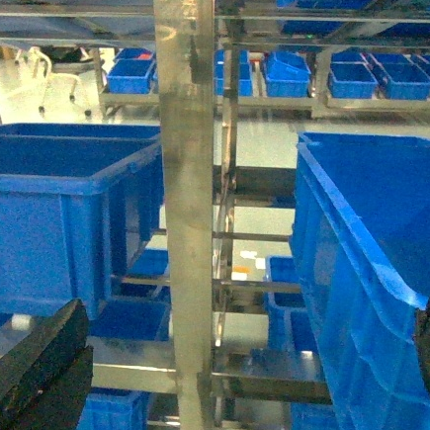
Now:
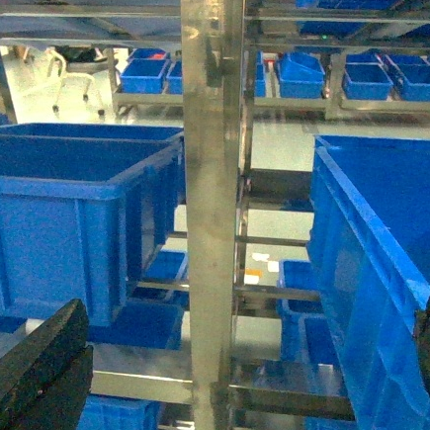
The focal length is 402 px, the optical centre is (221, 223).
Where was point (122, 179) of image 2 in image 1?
[105, 175]
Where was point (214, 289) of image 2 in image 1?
[194, 279]
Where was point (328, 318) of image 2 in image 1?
[308, 308]
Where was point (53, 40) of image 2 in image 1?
[37, 39]
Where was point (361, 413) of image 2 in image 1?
[336, 394]
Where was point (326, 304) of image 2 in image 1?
[306, 295]
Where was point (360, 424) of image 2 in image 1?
[335, 405]
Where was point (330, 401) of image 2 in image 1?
[311, 386]
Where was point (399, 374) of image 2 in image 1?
[370, 354]
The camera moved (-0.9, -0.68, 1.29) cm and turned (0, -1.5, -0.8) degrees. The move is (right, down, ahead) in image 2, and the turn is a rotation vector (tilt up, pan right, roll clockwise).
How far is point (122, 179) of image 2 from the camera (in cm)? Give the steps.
Match in image 1: (105, 175)
Lens distortion: small
Without the rotation = (105, 175) rotated by (0, 1.5, 0.8) degrees = (117, 174)
Parallax in x = 117 − 122 = -5 px, too small to triangulate
Depth ≈ 42.8 cm
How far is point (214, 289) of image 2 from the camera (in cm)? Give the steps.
Match in image 1: (194, 279)
Lens distortion: small
Without the rotation = (194, 279) rotated by (0, 1.5, 0.8) degrees = (204, 279)
Parallax in x = 204 − 214 = -10 px
Pixels from centre = 204 − 221 = -17 px
Depth = (focal length × move right − pixels from centre × move ahead) ÷ parallax = (402 × (-0.9) − (-17) × 1.29) ÷ (-10) = (-361.8 − (-21.93)) ÷ (-10) = -339.87 ÷ (-10) = 34.0 cm
